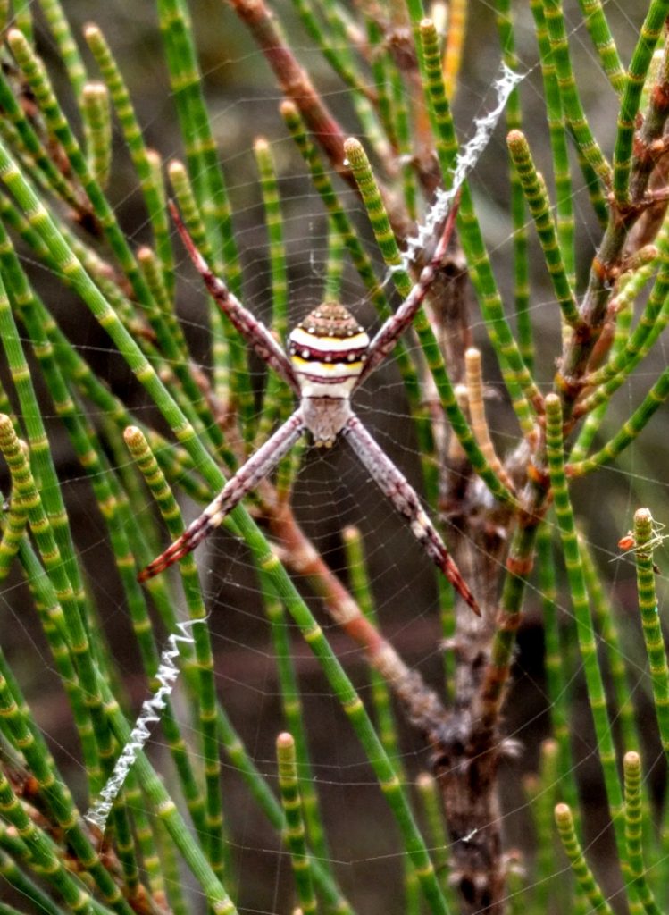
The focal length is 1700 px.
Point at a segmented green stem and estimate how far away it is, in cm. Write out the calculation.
Position in the image: (582, 616)
Endpoints: (549, 397), (623, 859)
Apparent size = sqrt((623 - 549)^2 + (859 - 397)^2) = 468 px
Actual size: about 3.9 cm
Distance = focal length * actual size / apparent size = 1700 * 3.9 / 468 = 14.2 cm
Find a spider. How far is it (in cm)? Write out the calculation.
Position in the image: (320, 406)
Endpoints: (317, 309), (476, 611)
Apparent size = sqrt((476 - 317)^2 + (611 - 309)^2) = 341 px
Actual size: about 3.5 cm
Distance = focal length * actual size / apparent size = 1700 * 3.5 / 341 = 17.4 cm
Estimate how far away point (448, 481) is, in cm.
17.2
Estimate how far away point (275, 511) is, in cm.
17.4
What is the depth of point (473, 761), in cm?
16.7
